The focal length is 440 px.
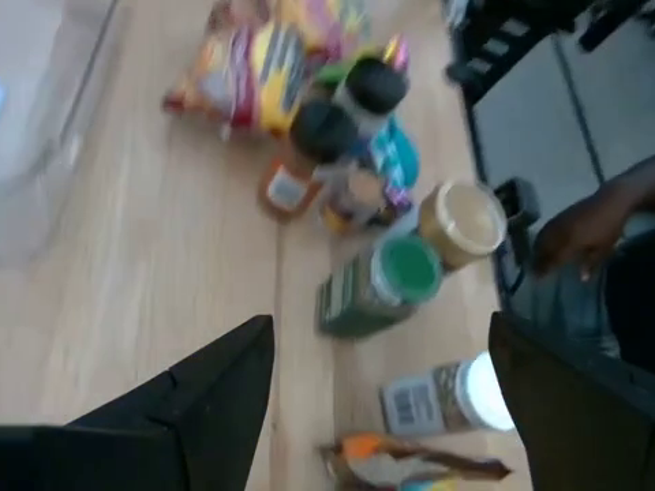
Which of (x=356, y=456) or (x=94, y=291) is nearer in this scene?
(x=356, y=456)

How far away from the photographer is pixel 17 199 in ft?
0.950

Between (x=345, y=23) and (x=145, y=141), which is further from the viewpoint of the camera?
(x=345, y=23)

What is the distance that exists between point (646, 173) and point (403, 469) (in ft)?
1.801

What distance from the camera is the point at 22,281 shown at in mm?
272

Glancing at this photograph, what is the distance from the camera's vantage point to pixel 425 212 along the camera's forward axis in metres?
0.307

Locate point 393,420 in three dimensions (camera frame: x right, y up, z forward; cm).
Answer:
(4.7, -12.6, 31.4)

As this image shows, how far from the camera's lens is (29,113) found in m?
0.316

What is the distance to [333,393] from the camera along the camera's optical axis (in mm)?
322

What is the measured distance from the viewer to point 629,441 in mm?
60

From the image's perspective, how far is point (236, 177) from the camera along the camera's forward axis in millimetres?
365

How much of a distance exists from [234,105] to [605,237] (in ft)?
1.634

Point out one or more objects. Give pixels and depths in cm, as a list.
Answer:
- spice jars (367,278): 27.6 cm

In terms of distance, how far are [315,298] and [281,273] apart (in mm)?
33

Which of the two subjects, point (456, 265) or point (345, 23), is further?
point (345, 23)

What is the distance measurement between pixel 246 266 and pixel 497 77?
70.0 centimetres

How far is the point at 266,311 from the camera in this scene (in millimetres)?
328

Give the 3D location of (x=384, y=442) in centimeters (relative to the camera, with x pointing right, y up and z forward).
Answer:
(3.4, -12.0, 26.6)
